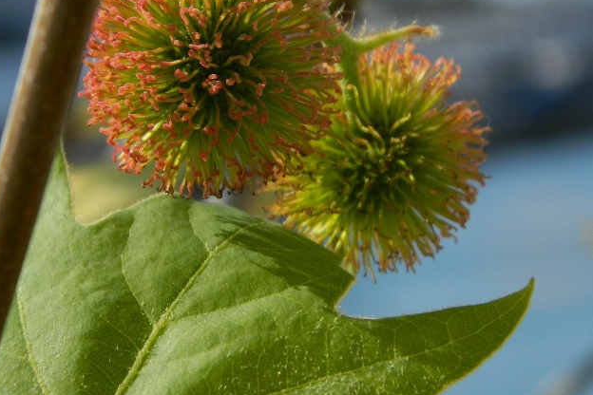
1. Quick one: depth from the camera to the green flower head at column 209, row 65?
That's 5.7 inches.
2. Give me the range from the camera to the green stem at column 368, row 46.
5.4 inches.
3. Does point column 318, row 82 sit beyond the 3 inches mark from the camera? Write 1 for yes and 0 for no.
1
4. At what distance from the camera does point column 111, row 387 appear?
Roughly 5.0 inches from the viewpoint.
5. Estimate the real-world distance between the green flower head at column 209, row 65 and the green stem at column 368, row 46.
It's about 0.7 inches.
